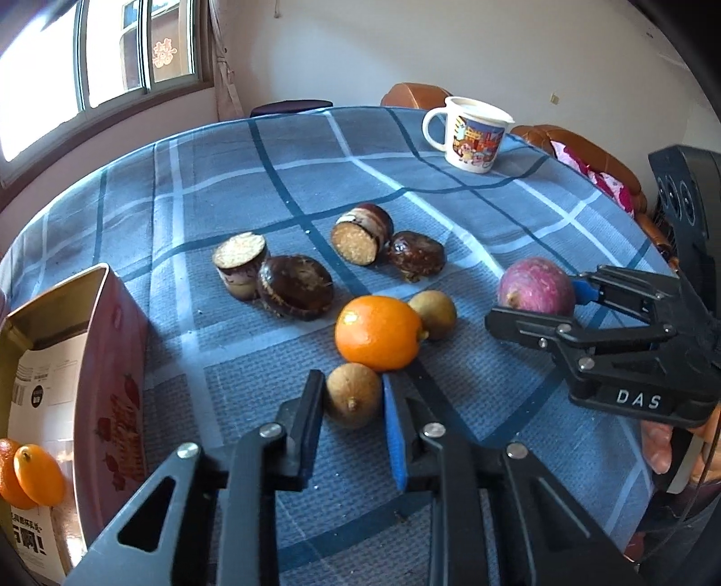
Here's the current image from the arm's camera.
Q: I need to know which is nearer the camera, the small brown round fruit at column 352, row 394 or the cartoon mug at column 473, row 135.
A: That's the small brown round fruit.
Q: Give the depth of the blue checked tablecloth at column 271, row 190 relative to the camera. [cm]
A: I'd estimate 24.5 centimeters.
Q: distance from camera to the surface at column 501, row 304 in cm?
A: 14.4 centimeters.
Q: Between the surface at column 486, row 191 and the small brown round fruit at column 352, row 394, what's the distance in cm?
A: Straight line: 30.7 centimeters.
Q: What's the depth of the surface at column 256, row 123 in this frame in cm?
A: 27.7 centimeters.
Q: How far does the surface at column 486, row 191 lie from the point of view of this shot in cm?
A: About 29.1 centimeters from the camera.
